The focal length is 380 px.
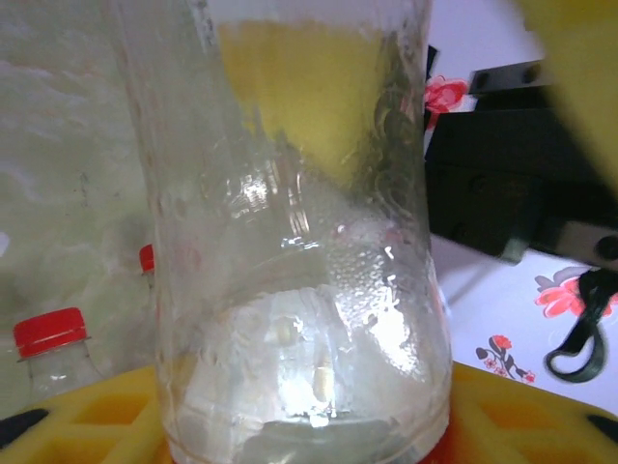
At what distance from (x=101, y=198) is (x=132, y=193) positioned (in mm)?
25

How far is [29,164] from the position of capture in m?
0.24

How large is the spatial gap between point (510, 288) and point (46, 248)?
0.60 meters

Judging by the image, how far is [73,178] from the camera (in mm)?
258

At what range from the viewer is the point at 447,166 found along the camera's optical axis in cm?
12.9

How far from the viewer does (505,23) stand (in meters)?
0.47

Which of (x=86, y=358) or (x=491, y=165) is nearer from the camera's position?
(x=491, y=165)

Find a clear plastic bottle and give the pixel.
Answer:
[290,242]

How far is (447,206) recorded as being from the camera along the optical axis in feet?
0.41

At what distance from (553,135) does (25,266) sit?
265 millimetres

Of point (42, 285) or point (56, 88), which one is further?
point (56, 88)

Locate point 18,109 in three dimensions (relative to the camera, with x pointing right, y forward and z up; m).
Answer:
(-0.187, 0.242, 0.079)

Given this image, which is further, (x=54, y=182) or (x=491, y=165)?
(x=54, y=182)

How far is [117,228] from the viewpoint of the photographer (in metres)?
0.27

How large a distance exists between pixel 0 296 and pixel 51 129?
11.6 cm

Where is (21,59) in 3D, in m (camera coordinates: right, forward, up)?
(-0.193, 0.253, 0.116)

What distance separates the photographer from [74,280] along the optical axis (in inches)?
9.44

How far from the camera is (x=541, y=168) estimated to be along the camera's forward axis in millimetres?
100
